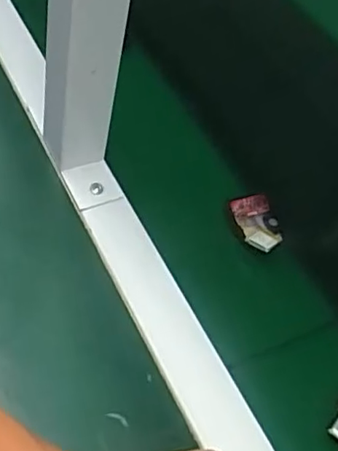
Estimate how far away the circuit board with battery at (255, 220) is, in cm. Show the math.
Endpoints: (242, 196), (269, 252)
True size ≈ 4.8 cm
Apparent size = √((269 − 242)² + (252 − 196)²) = 62 px
Focal length ≈ 580 px
Distance = focal length × true size ÷ apparent size = 580 × 4.8 ÷ 62 = 44.9 cm
